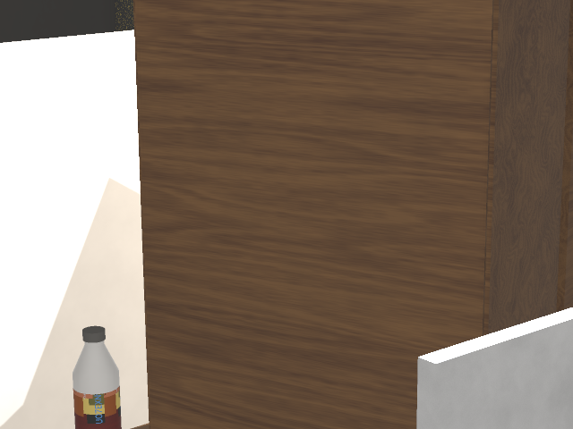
**Question:** How far away does the surface at (389, 222) sit from the point where this was shot?
**Answer:** 1.37 m

**Question:** How far away does the bottle seen at (96, 384) sit from the point where this was shot?
**Answer:** 1.75 m

**Question:** How far away does the surface at (247, 87) sit from the point where this was shot?
**Answer:** 1.42 m

